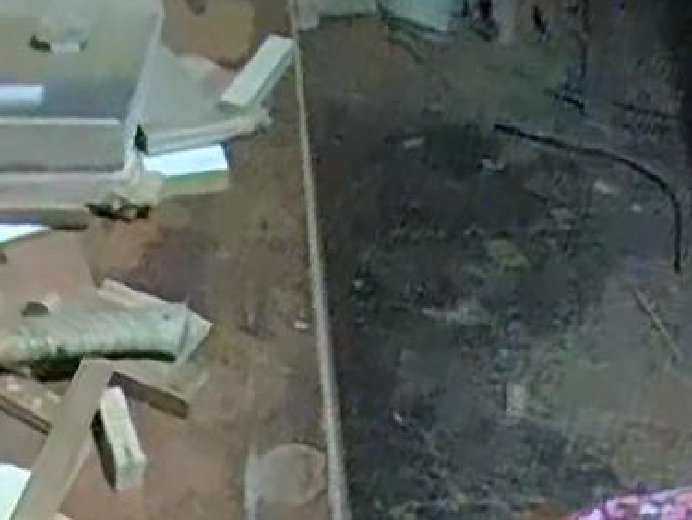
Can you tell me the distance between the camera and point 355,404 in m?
2.130

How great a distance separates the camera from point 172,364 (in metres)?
0.667

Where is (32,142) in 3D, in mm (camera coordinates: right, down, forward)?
(-224, -84, 783)

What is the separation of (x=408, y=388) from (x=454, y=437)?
0.298 meters

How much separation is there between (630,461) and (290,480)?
1484mm

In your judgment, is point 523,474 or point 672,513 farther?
point 523,474

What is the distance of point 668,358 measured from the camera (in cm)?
216.5

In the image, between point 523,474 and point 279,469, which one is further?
point 523,474

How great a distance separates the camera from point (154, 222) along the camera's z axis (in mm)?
819

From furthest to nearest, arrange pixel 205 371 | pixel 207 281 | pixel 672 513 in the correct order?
pixel 207 281, pixel 205 371, pixel 672 513

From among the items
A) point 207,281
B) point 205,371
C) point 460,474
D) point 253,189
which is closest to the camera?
point 205,371

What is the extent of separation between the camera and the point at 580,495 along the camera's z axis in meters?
1.957

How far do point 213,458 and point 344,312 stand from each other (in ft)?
5.796

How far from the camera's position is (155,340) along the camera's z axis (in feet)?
2.175

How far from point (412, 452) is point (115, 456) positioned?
1.361 meters

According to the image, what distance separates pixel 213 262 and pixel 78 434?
0.650ft

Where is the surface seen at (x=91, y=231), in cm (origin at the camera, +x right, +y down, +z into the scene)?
(-18.8, -2.1, 80.9)

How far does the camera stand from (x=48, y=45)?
0.930 m

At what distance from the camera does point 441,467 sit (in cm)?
192.7

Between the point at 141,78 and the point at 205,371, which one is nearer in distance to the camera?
the point at 205,371

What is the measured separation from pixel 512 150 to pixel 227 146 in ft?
6.888

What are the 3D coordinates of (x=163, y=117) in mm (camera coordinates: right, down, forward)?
(-146, -114, 879)

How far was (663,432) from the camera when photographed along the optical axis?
2000 mm
